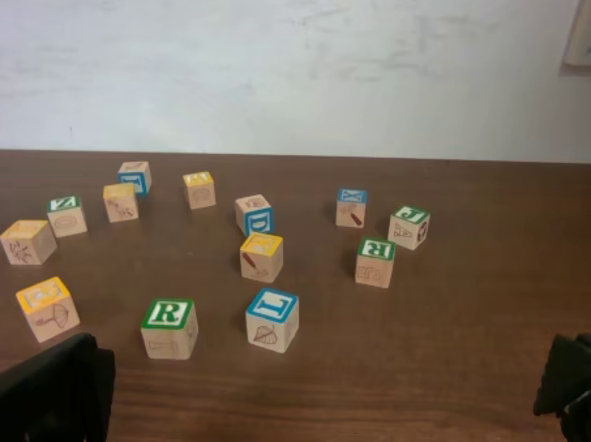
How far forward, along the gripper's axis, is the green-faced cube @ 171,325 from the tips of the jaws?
160 mm
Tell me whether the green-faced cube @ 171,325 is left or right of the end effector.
Left
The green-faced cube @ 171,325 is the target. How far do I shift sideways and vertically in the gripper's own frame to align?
Left 96 mm, down 126 mm
